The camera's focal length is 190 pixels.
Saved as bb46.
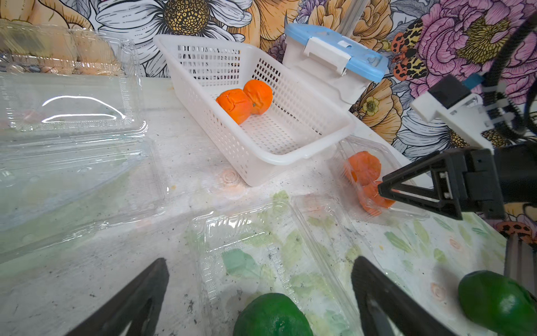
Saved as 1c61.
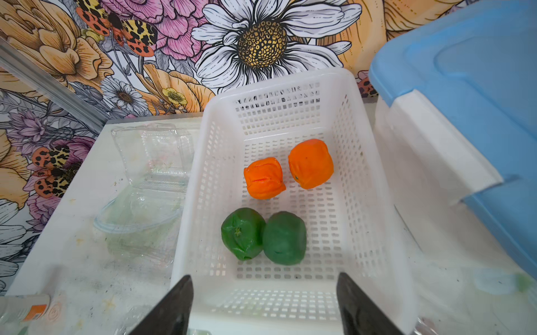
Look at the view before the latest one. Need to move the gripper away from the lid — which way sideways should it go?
Left.
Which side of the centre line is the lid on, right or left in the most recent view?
Right.
